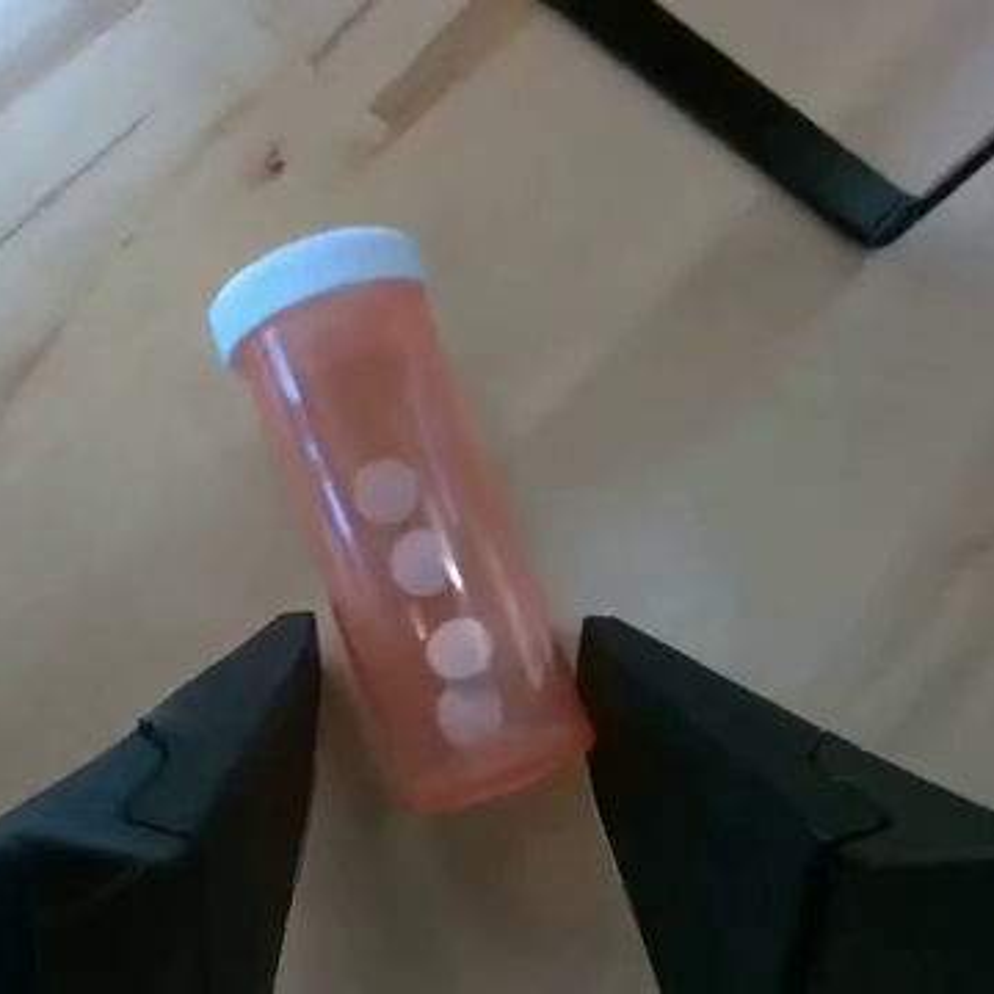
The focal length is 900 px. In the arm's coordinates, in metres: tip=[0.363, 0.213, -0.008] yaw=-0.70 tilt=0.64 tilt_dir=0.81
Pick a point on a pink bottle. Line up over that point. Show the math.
Pink bottle: at (390, 548)
Where the gripper would land: (464, 660)
Gap right in the image ≈ -0.010 m
Gap up in the image ≈ 0.011 m
Image right, in the arm's axes = (cos(yaw), sin(yaw)) = (cos(-0.70), sin(-0.70)) = (0.765, -0.644)
Image up, in the arm's axes = (-sin(yaw), cos(yaw)) = (0.644, 0.765)
Move = gap right × image right + gap up × image up = -0.010 × (0.765, -0.644) + 0.011 × (0.644, 0.765) = (-0.001, 0.015) m
Goal = tip + move = (0.363, 0.213) + (-0.001, 0.015) = (0.362, 0.228) m
Distance to move = √((-0.001)² + 0.015²) = 0.015 m
Lined up already (within 0.02 m)? 0.015 < 0.02, so yes
